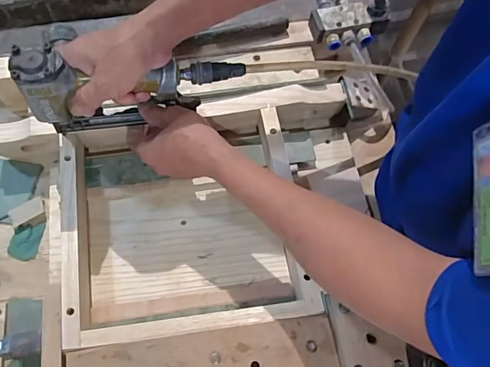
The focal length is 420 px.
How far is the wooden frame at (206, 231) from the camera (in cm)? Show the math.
Edges: (63, 290), (319, 290)
True size ≈ 32.3 cm
Size in the image = 319 - 63 = 256 px
Distance = focal length * true size / size in the image = 420 * 32.3 / 256 = 53.0 cm
